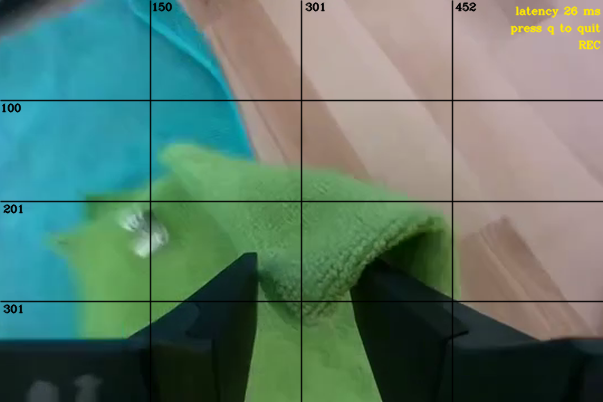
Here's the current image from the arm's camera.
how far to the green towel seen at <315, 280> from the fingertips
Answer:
Approximately 0.02 m
